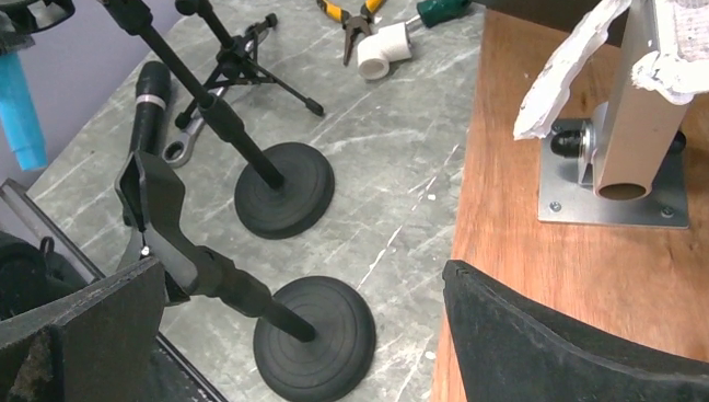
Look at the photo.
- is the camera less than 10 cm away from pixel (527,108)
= No
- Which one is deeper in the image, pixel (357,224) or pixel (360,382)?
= pixel (357,224)
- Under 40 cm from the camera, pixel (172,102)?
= No
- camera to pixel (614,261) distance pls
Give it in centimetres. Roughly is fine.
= 36
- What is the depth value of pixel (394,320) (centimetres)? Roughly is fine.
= 40
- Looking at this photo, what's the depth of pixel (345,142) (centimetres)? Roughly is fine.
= 51
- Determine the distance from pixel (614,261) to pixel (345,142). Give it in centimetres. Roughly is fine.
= 27
